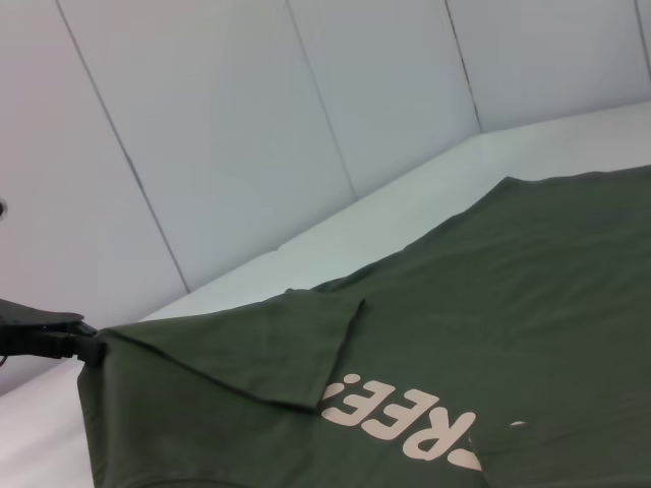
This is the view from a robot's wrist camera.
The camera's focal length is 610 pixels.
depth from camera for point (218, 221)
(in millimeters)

1015

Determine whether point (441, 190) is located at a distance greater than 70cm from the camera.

Yes.

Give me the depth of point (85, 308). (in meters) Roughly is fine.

0.90

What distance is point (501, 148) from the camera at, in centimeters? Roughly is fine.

115

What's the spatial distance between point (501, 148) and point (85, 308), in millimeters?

770

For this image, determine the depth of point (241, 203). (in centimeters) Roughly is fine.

104

